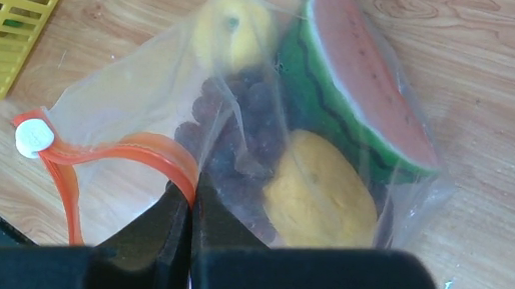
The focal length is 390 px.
Input: Distance between the yellow fruit at (320, 206) and the watermelon wedge at (345, 98) please
Output: 3.0 in
